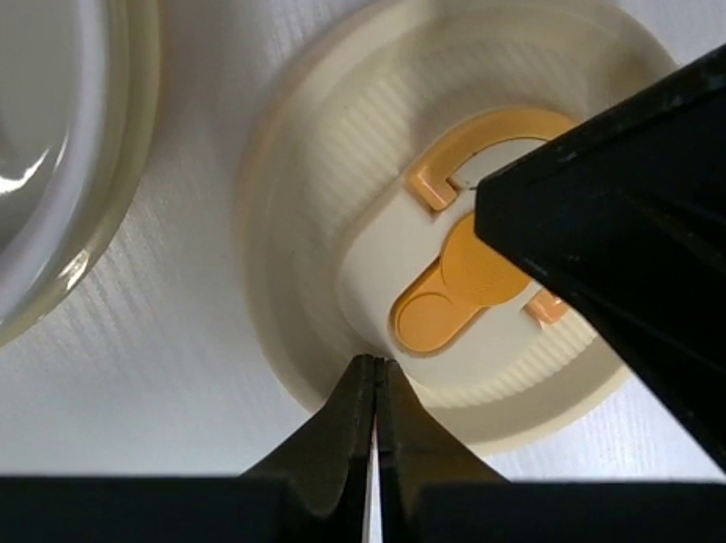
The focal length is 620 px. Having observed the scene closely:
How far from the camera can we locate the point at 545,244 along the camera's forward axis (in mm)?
97

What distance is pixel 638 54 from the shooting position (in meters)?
0.133

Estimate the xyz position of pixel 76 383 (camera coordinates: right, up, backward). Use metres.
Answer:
(-0.068, -0.027, -0.148)

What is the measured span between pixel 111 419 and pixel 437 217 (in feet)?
0.309

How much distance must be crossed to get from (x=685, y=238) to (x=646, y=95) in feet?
0.058

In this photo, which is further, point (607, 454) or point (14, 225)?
point (607, 454)

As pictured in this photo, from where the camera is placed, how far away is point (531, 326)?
5.93 inches

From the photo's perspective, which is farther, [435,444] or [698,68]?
[435,444]

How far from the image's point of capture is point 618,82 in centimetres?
13.6

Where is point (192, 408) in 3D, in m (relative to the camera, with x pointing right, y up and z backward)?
(-0.043, -0.035, -0.157)

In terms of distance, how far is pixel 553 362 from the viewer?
0.160 m

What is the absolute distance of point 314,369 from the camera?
0.464ft

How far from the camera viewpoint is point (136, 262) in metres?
0.141

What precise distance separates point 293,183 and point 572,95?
0.213 ft

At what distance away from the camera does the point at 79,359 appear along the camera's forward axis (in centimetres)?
14.6

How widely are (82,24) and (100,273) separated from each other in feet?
0.247

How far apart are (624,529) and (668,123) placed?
2.14 inches

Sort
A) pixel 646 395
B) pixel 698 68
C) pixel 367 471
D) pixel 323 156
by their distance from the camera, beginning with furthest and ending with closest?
pixel 646 395 > pixel 323 156 > pixel 367 471 > pixel 698 68

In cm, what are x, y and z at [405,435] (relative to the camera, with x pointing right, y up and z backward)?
(0.7, -2.5, -9.4)

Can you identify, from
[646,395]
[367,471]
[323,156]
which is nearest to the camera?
[367,471]

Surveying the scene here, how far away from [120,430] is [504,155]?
11.5 centimetres

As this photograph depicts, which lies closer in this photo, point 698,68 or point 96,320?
point 698,68

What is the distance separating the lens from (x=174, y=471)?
0.162 m
